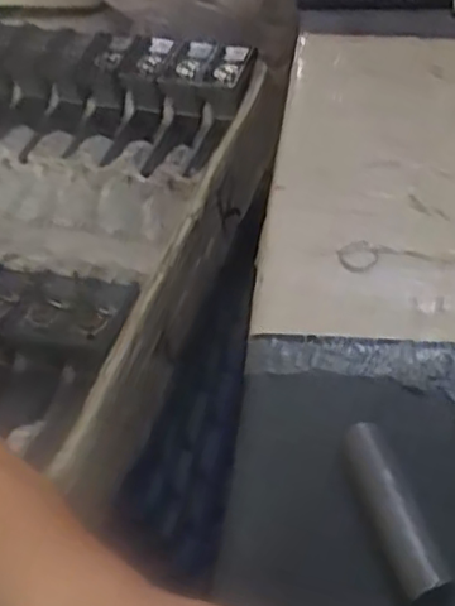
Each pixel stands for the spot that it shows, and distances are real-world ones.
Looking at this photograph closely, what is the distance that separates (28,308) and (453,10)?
0.44 metres

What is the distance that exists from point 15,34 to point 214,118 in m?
0.27

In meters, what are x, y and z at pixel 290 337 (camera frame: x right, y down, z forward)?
(0.038, 0.021, 0.458)

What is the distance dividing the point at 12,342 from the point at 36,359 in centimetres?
2.3

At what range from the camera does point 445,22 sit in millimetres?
671

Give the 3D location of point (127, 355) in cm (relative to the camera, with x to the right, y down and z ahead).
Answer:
(-7.7, 4.3, 62.7)

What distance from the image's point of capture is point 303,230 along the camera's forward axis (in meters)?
0.52

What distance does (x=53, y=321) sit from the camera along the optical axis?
2.203 ft

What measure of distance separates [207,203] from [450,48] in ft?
0.85

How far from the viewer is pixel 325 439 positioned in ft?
1.32

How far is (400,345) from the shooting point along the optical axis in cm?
44.4

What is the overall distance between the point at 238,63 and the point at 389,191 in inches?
15.05

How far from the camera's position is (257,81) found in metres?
0.85

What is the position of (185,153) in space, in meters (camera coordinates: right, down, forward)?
(-0.041, -0.154, 0.842)

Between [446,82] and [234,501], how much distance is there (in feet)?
1.25

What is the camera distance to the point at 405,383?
16.87 inches

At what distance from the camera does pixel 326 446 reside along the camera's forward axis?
15.70 inches

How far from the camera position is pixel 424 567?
333mm
